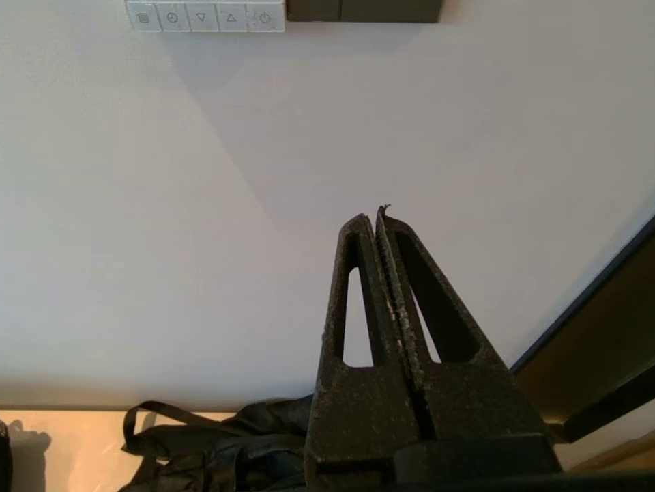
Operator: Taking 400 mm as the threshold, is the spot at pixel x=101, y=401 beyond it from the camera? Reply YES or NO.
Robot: YES
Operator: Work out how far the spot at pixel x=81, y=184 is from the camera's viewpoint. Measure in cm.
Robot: roughly 37.9 cm
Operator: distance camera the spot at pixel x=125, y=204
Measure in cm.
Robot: roughly 40.0 cm
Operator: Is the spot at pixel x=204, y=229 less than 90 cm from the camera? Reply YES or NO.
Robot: YES
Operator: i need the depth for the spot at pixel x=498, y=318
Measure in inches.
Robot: roughly 22.2 in
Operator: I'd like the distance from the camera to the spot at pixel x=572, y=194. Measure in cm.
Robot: roughly 40.4 cm
